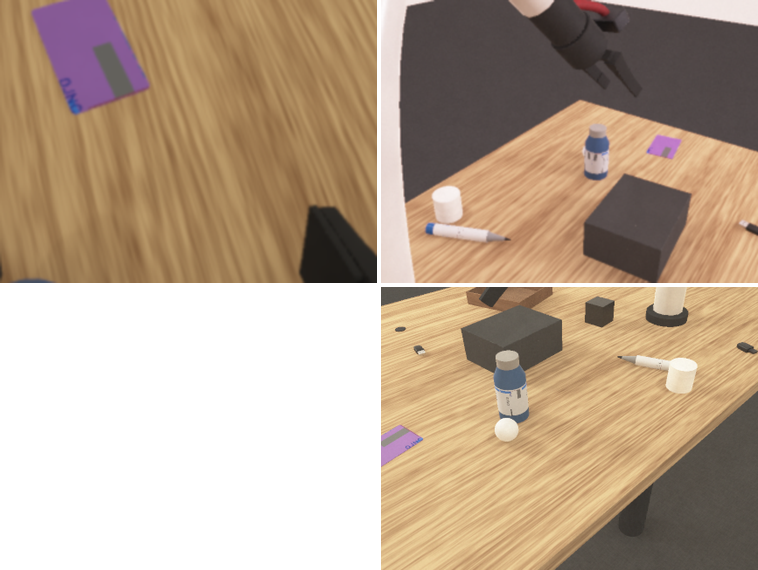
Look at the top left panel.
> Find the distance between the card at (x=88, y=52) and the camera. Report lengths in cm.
Estimated at 31 cm.
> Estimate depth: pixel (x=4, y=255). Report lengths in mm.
Roughly 255 mm from the viewpoint.
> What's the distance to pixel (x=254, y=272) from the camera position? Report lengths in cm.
I'd say 28 cm.
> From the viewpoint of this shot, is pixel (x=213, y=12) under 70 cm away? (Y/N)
Y.
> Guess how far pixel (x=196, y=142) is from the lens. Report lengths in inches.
I'd say 12 in.
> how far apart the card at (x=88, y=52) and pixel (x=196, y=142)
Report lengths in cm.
I'd say 9 cm.
